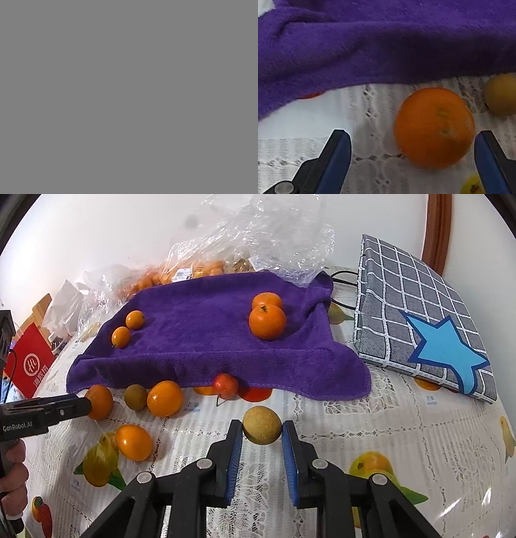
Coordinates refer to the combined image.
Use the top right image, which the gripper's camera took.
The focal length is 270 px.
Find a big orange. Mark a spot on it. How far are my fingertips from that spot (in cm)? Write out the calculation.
Where the fingertips would meet: pixel (412, 137), depth ≈ 13.1 cm
Big orange: pixel (435, 127), depth ≈ 12.2 cm
Forward = object depth - fingertip depth = 12.2 - 13.1 = -0.9 cm
Right of the fingertips ≈ 1.0 cm
Down from the fingertips ≈ -0.7 cm
Distance = √(forward² + right² + down²) = √((-0.9)² + 1.0² + (-0.7)²) = 1.5 cm
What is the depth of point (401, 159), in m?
0.139
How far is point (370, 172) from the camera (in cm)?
13.2
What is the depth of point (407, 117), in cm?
12.7
